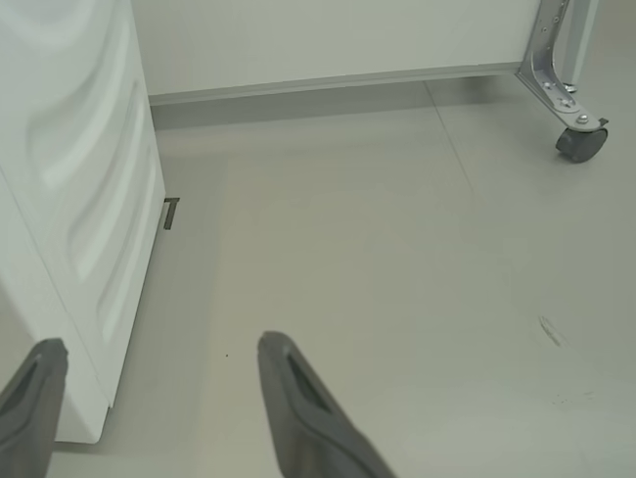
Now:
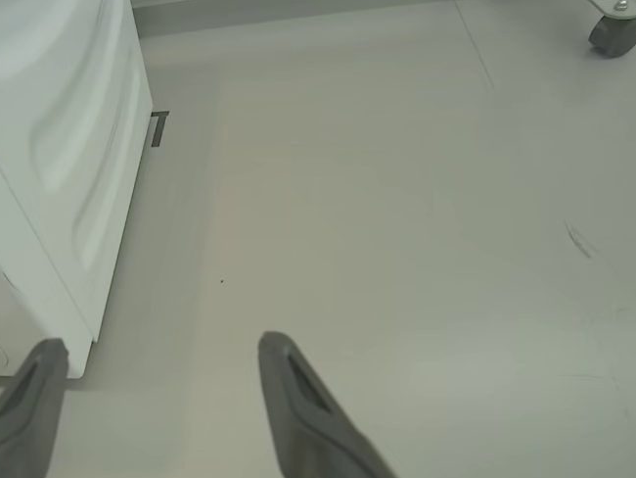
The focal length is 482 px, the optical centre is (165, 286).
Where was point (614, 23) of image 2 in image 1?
[577, 135]
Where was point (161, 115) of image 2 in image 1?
[173, 200]
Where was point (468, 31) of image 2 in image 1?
[447, 136]
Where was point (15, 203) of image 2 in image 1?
[55, 289]
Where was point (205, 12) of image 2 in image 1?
[214, 108]
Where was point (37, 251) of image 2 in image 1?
[69, 329]
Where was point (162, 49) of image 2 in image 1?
[177, 142]
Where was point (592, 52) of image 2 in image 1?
[559, 157]
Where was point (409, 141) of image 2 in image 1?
[396, 234]
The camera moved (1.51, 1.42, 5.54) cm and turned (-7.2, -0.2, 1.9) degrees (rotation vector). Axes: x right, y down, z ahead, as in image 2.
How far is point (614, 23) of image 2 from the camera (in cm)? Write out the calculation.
In image 1: (577, 135)
Lens distortion: too large to triangulate
Depth ≈ 57.8 cm
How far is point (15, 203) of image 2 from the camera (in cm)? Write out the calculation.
In image 1: (55, 289)
Lens distortion: small
Corrected for the turn = (55, 289) rotated by (7.2, 0.2, -1.9) degrees = (55, 232)
Shift in x = 55 - 15 = 40 px
Pixels from centre = 55 - 165 = -110 px
Depth = (focal length × move right - pixels from centre × move ahead) / shift = (482 × 1.51 - (-110) × 5.54) / 40 = (727.82 - (-609.4)) / 40 = 1337.22 / 40 = 33.4 cm
